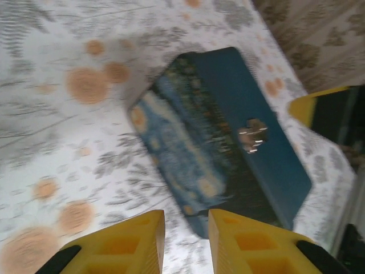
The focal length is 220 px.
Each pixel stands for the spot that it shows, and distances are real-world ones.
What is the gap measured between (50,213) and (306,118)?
27.4cm

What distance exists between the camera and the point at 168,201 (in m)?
0.27

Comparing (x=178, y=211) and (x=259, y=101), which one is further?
(x=178, y=211)

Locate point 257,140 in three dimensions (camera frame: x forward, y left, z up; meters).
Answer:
(0.182, -0.060, -0.002)

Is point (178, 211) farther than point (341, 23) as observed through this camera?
No

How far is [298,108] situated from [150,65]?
20.0cm

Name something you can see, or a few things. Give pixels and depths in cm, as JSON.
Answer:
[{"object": "padlock", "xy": [252, 136], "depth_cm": 18.0}, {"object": "box", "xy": [216, 131], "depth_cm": 18.0}]

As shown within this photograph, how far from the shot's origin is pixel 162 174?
0.26 meters

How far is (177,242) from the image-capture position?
0.26 meters

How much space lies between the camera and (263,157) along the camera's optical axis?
18.1 centimetres

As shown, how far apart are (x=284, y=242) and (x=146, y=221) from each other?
0.148 ft

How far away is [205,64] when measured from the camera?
0.590 ft

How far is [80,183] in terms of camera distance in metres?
0.22

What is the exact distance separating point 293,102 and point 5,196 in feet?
0.99

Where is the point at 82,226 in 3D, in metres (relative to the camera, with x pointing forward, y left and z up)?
(0.209, 0.097, -0.084)

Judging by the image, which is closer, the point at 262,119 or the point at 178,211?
the point at 262,119

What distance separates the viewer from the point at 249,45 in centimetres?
47.5

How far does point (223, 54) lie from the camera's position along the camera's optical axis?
0.658 feet
